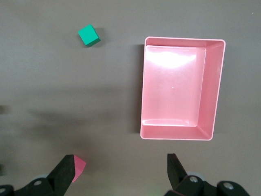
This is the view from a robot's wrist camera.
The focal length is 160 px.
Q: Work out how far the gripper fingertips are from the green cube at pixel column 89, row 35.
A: about 44.1cm
